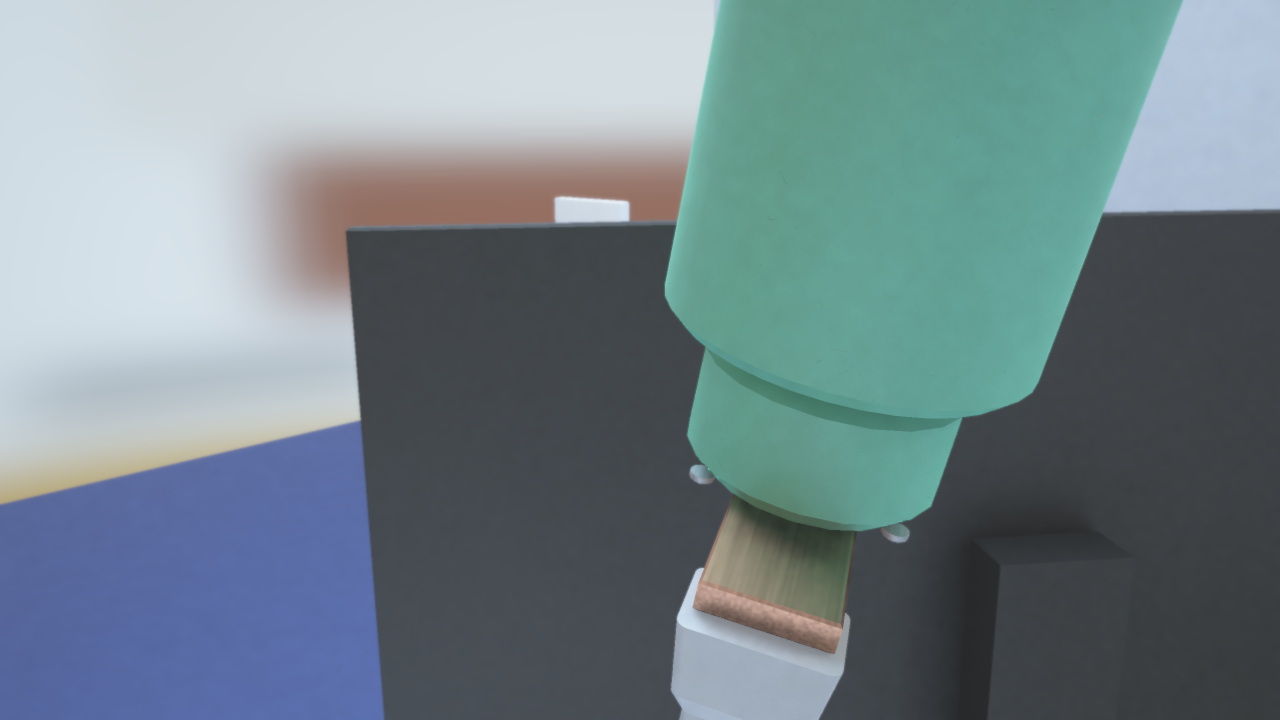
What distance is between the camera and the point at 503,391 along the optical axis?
0.36m

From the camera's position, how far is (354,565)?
121.70 inches

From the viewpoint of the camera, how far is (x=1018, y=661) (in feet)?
1.25

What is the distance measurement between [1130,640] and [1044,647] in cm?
6.3

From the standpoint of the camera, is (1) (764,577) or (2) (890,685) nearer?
(1) (764,577)

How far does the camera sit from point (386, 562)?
0.37 m

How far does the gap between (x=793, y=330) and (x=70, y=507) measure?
408.5cm

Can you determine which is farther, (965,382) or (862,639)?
(862,639)

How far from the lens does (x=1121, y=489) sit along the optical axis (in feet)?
1.31

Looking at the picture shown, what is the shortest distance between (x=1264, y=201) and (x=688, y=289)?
3.39 m

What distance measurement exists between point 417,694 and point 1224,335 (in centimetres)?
35.3

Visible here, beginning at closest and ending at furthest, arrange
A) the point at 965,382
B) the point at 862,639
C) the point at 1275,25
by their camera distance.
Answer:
the point at 965,382, the point at 862,639, the point at 1275,25

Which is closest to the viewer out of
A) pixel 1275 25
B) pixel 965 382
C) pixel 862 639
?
pixel 965 382

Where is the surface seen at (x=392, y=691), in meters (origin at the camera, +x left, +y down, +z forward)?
(0.098, 0.131, 0.381)

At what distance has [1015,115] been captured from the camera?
0.441 feet

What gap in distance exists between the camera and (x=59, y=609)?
282.2cm

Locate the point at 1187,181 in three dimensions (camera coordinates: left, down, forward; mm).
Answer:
(-1769, -577, 3119)

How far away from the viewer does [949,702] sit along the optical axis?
41.3 cm

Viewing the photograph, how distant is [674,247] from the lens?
0.580ft

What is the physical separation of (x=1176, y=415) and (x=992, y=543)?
9.2 centimetres

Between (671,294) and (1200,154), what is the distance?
346.1 cm

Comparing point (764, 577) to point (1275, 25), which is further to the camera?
point (1275, 25)

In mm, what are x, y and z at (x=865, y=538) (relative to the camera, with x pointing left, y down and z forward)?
(-91, 72, 390)
